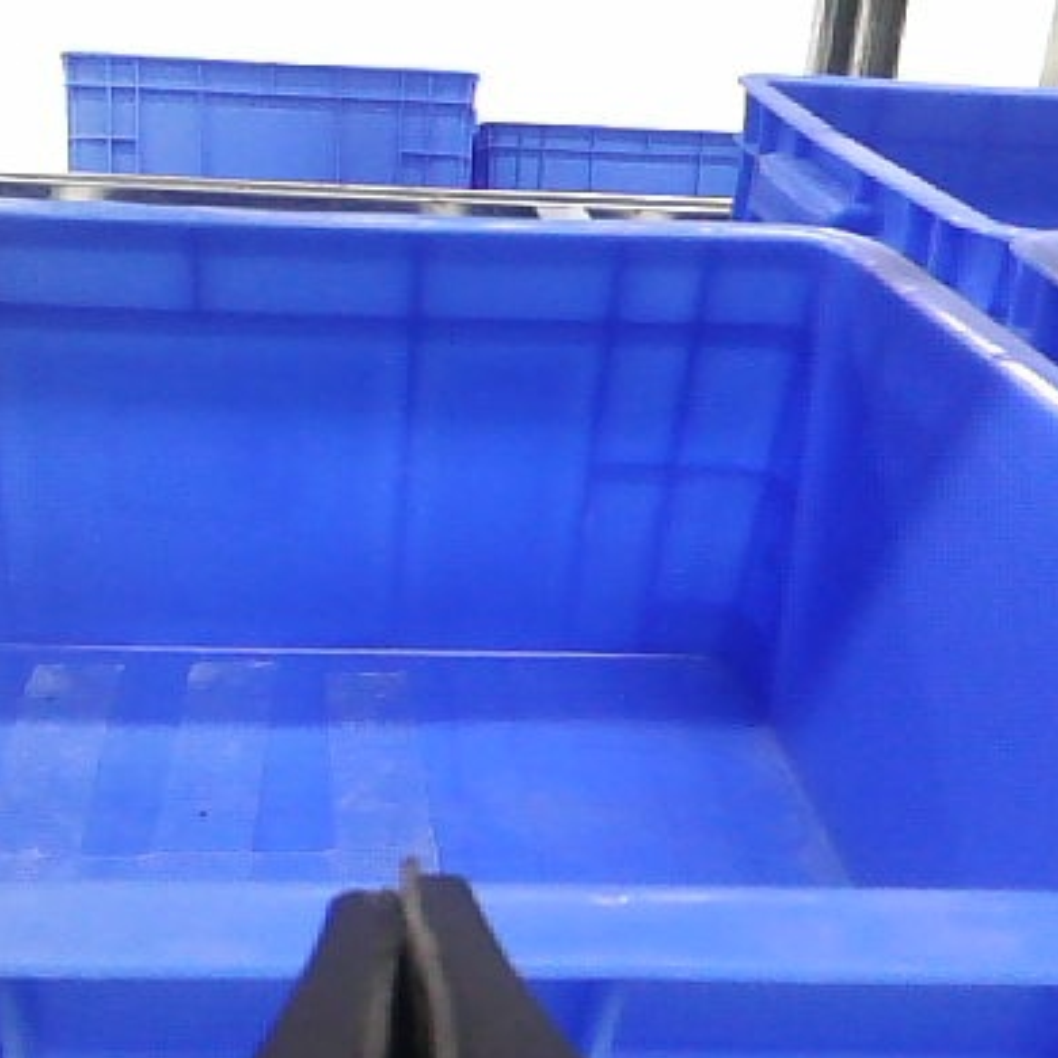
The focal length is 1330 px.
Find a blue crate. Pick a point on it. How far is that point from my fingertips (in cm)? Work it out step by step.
Where the fingertips would meet: pixel (411, 986), depth ≈ 11.7 cm
Blue crate: pixel (147, 115), depth ≈ 141.6 cm
Forward = object depth - fingertip depth = 141.6 - 11.7 = 129.9 cm
Right of the fingertips ≈ -24.4 cm
Down from the fingertips ≈ -56.4 cm
Straight-line distance = √(forward² + right² + down²) = √(129.9² + (-24.4)² + (-56.4)²) = 143.7 cm
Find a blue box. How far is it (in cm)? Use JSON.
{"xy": [33, 590], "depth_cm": 47.2}
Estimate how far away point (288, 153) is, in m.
1.44
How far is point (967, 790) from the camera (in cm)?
33.4
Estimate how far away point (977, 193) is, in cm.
74.1
